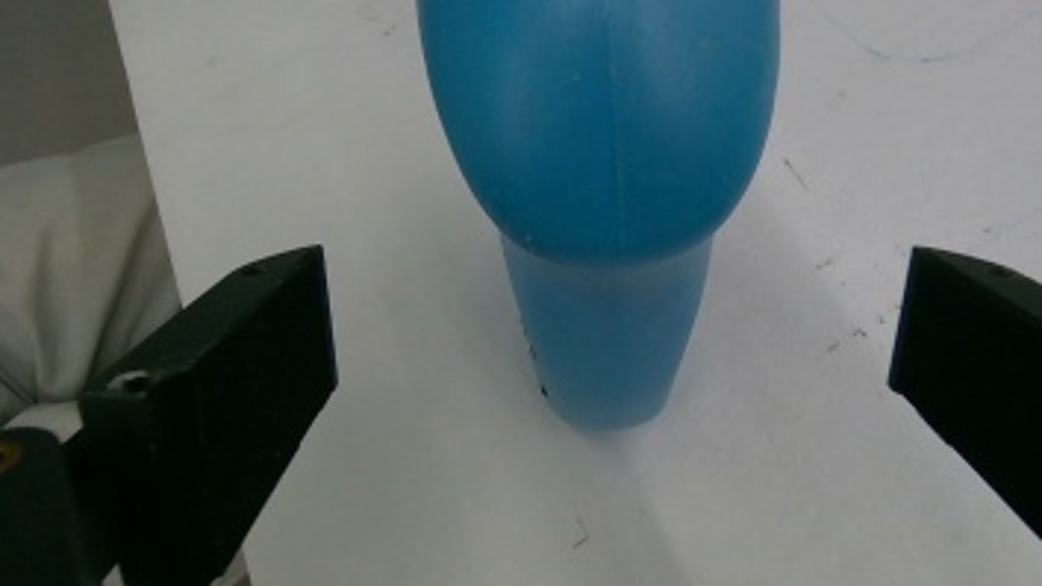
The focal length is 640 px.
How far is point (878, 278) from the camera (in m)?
0.231
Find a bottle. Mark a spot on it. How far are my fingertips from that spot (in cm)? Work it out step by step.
Where the fingertips would meet: pixel (603, 275), depth ≈ 11.2 cm
Bottle: pixel (599, 107), depth ≈ 8.0 cm
Ahead = object depth − fingertip depth = 8.0 − 11.2 = -3.2 cm
Right of the fingertips ≈ -0.3 cm
Down from the fingertips ≈ -2.3 cm
Straight-line distance = √(ahead² + right² + down²) = √((-3.2)² + (-0.3)² + (-2.3)²) = 4.0 cm
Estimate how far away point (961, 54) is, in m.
0.273
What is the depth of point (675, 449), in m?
0.211
